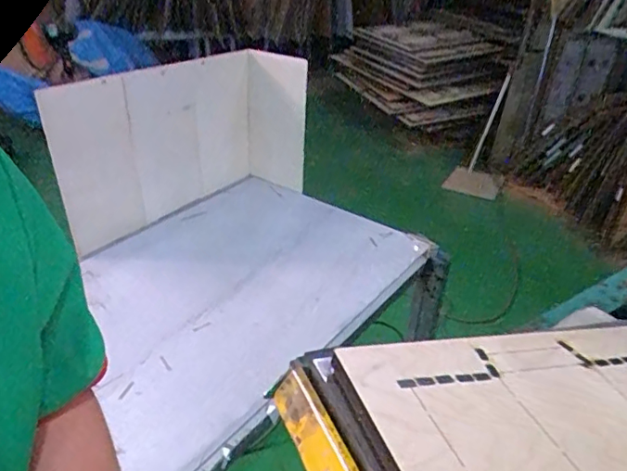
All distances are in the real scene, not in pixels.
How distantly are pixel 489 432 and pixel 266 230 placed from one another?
1.01m

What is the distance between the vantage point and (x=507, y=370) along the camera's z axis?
0.60 metres

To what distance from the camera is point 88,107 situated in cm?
123.6

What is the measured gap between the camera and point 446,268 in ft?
4.55

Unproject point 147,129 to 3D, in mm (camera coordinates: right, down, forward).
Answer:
(-412, -264, 1337)

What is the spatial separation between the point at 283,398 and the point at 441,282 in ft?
3.02

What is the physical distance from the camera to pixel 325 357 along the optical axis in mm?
592

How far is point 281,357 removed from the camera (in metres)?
1.02

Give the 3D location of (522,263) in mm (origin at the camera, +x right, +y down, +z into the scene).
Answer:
(497, 67, 1276)

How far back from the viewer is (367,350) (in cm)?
57.7

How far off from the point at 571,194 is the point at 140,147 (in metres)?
1.02

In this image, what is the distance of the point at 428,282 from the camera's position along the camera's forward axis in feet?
4.75

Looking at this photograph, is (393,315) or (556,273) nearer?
(556,273)

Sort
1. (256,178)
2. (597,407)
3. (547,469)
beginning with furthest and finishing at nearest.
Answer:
(256,178) → (597,407) → (547,469)

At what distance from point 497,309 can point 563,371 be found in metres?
0.78

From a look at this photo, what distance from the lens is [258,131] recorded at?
153.1 centimetres

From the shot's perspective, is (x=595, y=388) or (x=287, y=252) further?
(x=287, y=252)

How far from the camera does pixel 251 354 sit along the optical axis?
102.4 centimetres

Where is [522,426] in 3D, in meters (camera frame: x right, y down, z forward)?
(0.205, 0.186, 0.526)

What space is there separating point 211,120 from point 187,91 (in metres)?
0.10

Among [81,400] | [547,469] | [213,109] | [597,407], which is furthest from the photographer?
[213,109]

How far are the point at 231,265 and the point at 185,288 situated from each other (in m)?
0.14

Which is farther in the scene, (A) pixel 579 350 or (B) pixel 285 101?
(B) pixel 285 101
